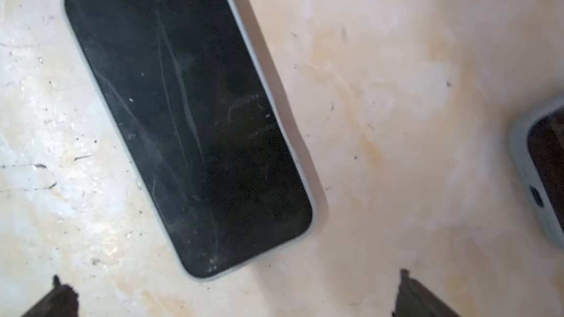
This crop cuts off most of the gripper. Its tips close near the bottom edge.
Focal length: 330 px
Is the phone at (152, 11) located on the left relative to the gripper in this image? yes
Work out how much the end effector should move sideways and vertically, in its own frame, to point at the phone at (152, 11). 3.6 centimeters left, 6.3 centimeters up
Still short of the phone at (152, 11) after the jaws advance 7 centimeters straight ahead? yes
